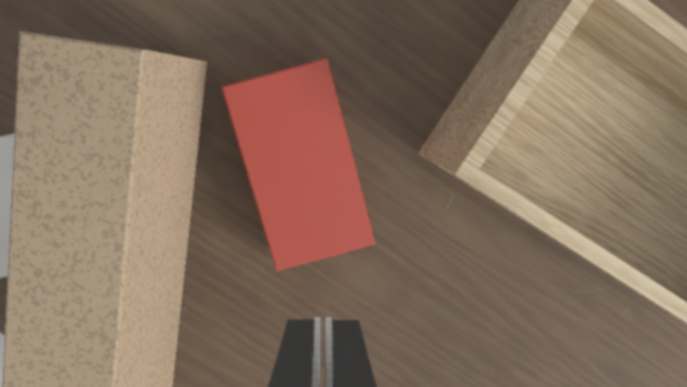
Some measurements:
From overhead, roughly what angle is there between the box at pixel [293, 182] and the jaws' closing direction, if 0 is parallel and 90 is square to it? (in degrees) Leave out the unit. 74
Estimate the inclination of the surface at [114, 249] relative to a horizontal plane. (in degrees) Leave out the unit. 0
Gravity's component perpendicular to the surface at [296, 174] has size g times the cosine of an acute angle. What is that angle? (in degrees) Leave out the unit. 0
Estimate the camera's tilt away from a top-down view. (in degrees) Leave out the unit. 13
